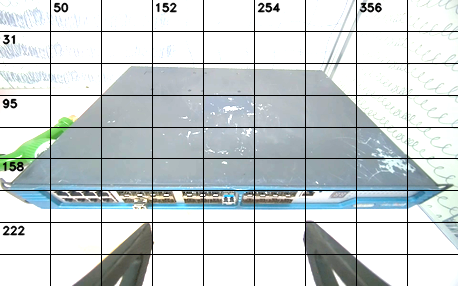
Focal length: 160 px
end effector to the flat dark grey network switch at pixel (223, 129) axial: 14.8 cm.
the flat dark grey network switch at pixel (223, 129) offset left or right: 0.7 cm left.
